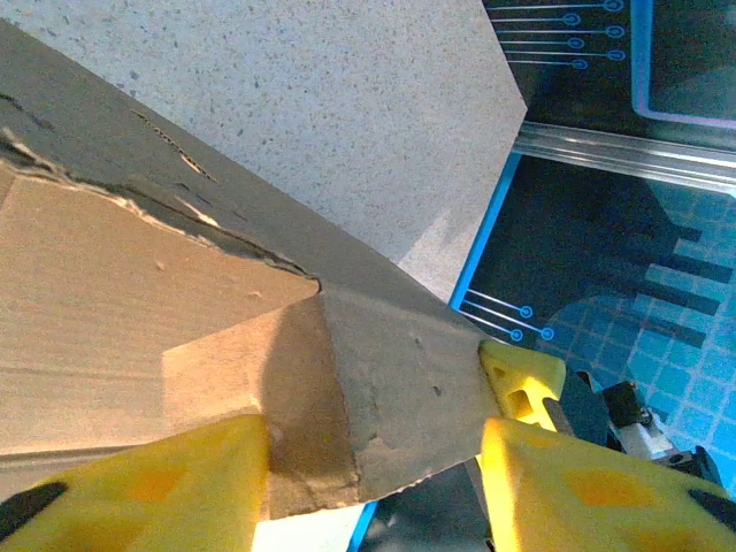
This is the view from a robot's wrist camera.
Farther one, the point at 652,28 or the point at 710,253?
(A) the point at 710,253
(B) the point at 652,28
Answer:
A
Where along the depth axis is the point at 281,378, counting from the camera?
(A) 19 centimetres
(B) 3 centimetres
(C) 6 centimetres
(D) 10 centimetres
Answer:
D
The point at 461,426 — depth?
(A) 23 centimetres
(B) 10 centimetres
(C) 15 centimetres
(D) 7 centimetres
Answer:
C
